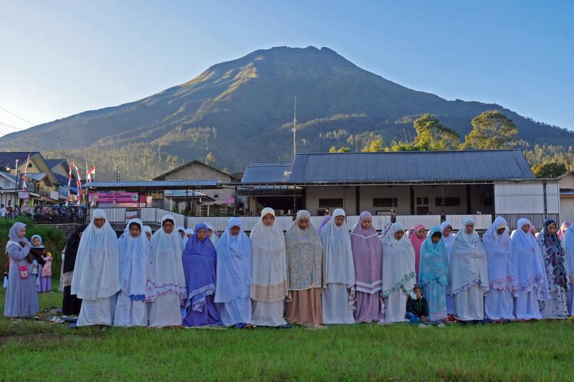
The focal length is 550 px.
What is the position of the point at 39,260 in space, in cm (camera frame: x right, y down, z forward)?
(-380, 107, 838)

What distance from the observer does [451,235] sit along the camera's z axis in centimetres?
827

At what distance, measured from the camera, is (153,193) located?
28156 millimetres

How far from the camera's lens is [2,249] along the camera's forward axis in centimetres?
1725

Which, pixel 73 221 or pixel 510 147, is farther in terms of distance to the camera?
pixel 510 147

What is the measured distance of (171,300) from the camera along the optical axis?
713 cm

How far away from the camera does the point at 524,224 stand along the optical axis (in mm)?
8117

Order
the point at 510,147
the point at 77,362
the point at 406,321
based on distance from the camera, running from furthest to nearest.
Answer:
the point at 510,147 → the point at 406,321 → the point at 77,362

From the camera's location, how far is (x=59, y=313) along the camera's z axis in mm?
8367

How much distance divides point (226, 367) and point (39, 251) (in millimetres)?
5130

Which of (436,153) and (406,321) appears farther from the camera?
(436,153)

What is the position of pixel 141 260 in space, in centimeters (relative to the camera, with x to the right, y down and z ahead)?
(-190, 90, 714)

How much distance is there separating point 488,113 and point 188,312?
4370cm

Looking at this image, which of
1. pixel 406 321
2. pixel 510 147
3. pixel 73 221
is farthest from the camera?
pixel 510 147

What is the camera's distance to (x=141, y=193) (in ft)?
74.9

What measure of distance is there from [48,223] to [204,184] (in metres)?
6.43

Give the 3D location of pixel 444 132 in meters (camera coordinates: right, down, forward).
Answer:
(12.57, -4.70, 43.62)

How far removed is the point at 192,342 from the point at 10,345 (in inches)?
70.9

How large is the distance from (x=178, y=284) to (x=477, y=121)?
43.3m

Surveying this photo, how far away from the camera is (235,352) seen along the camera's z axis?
526 cm

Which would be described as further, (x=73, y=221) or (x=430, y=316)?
(x=73, y=221)

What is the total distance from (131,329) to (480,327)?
168 inches

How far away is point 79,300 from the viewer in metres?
8.09
